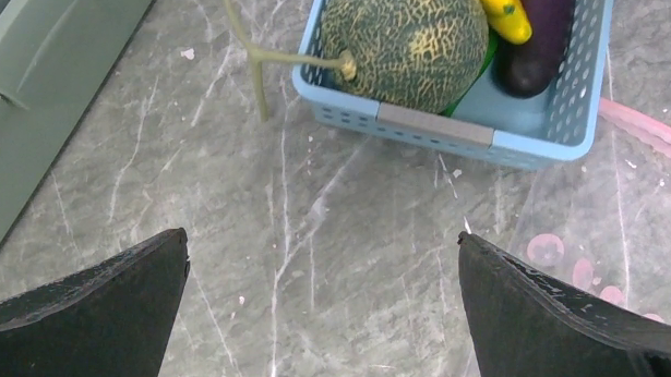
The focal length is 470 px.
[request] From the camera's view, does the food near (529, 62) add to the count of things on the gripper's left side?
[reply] no
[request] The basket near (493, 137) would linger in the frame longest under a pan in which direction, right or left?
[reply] right
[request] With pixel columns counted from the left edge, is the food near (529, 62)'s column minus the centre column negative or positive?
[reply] positive
